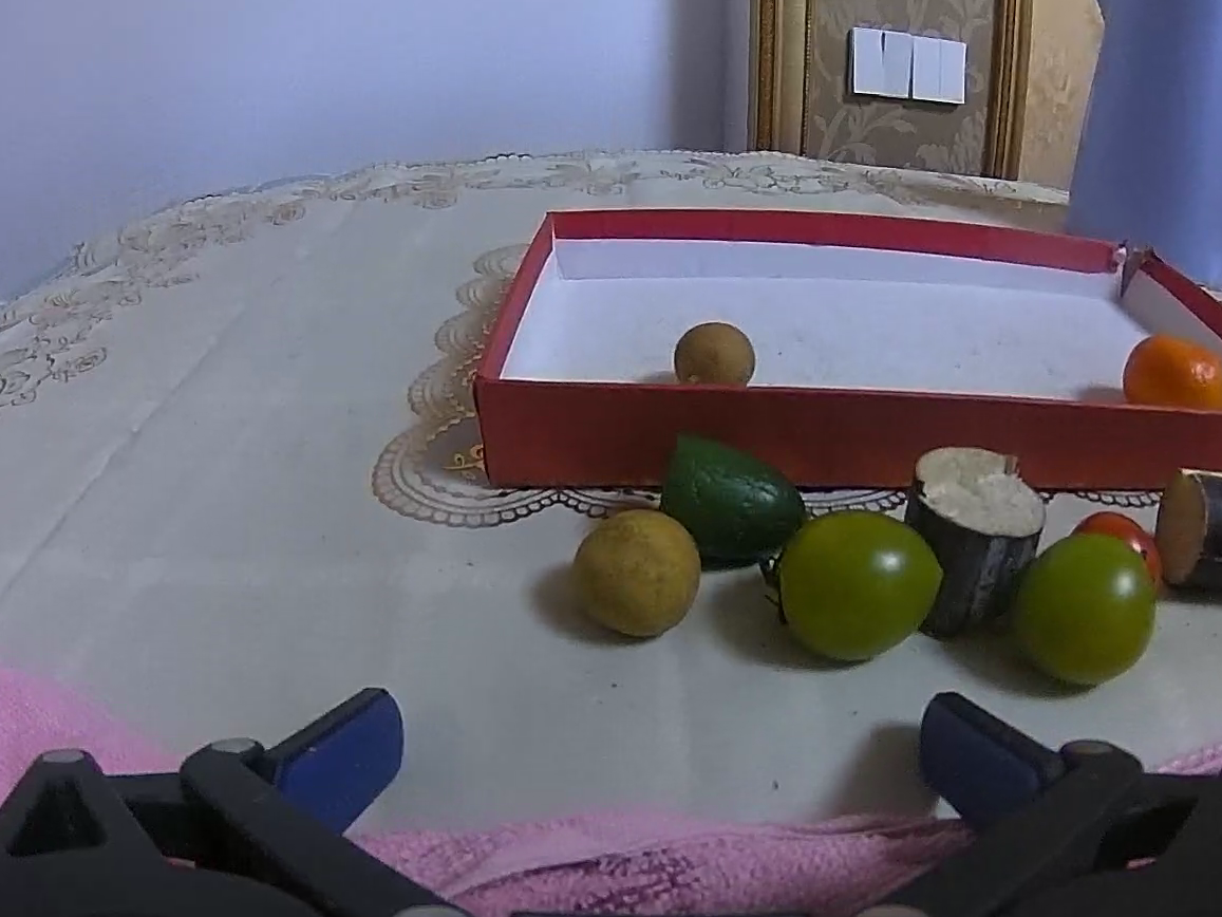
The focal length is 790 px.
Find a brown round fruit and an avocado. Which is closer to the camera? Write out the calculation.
Brown round fruit: at (711, 354), depth: about 25.0 cm
Avocado: at (739, 511), depth: about 18.3 cm
Comparison: 18.3 < 25.0
Closer: avocado
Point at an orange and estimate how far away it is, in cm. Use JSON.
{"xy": [1173, 373], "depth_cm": 24.0}
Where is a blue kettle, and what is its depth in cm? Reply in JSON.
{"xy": [1168, 172], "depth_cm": 41.9}
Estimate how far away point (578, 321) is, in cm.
32.1
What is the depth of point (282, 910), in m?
0.058
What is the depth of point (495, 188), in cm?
55.5
